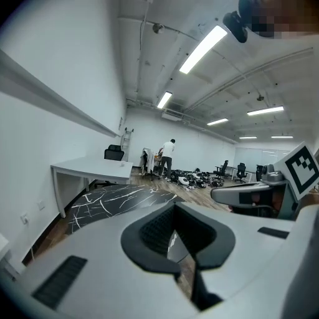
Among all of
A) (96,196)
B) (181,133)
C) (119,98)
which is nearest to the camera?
(96,196)

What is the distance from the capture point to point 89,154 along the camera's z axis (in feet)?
6.154

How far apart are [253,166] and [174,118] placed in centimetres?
550.9

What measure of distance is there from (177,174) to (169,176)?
0.609m

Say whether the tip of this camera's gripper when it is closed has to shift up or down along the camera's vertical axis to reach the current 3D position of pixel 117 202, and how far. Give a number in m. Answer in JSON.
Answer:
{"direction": "down", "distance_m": 0.236}

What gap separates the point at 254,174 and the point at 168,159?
503.5 centimetres

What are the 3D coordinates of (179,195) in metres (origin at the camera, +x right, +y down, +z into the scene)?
(0.503, 0.958, 2.365)

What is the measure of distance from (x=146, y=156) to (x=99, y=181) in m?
1.586

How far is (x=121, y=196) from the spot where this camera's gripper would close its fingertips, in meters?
0.692

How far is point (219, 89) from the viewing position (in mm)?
2240

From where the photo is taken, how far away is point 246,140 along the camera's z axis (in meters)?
4.772

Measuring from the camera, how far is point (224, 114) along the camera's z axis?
3876 mm

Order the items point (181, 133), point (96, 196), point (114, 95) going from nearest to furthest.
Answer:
point (96, 196)
point (114, 95)
point (181, 133)

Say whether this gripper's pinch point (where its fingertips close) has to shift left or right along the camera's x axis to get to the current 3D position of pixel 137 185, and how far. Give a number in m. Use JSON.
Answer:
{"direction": "left", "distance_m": 0.252}

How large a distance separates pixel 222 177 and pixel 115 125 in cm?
585.6

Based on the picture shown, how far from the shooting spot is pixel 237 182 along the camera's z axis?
4.031 m

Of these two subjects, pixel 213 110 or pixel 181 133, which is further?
pixel 181 133

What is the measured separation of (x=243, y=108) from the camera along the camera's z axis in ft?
9.475

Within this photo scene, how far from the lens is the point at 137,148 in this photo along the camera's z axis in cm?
465.3

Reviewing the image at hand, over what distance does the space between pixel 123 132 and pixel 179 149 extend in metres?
2.989

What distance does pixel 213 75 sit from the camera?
184.5 cm

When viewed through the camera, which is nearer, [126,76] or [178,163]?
[126,76]

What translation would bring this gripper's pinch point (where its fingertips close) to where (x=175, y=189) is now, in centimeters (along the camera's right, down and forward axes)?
(44.5, 85.7, 265.4)

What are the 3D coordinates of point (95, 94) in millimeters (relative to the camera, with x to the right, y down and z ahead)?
(-1170, -1119, 1316)

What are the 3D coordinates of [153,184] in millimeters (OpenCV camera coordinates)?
(-195, 790, 2910)

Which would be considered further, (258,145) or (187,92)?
(258,145)

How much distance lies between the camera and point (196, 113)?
4481 mm
